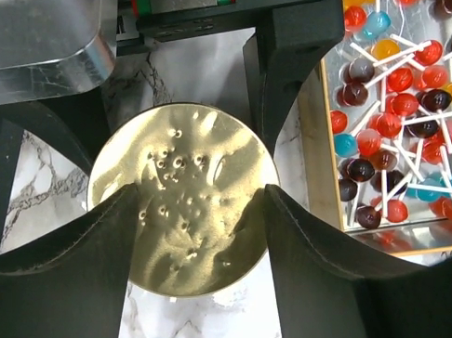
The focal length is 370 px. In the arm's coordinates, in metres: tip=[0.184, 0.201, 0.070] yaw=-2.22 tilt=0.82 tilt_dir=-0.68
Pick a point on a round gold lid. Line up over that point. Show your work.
Round gold lid: at (199, 166)
Where the gripper would land: (200, 192)
Gap right in the picture: about 0.000 m
Gap up in the picture: about 0.011 m
Picture right, in the arm's axes = (cos(yaw), sin(yaw)) = (cos(-2.22), sin(-2.22)) = (-0.605, -0.797)
Picture up, in the arm's axes = (-sin(yaw), cos(yaw)) = (0.797, -0.605)
Move = gap right * picture right + gap up * picture up = 0.000 * (-0.605, -0.797) + 0.011 * (0.797, -0.605) = (0.009, -0.007) m
New position = tip + move = (0.184, 0.201) + (0.009, -0.007) = (0.193, 0.194) m
Length of the move = sqrt(0.009^2 + (-0.007)^2) = 0.011 m
Already lined up (within 0.02 m)? 0.011 < 0.02, so yes
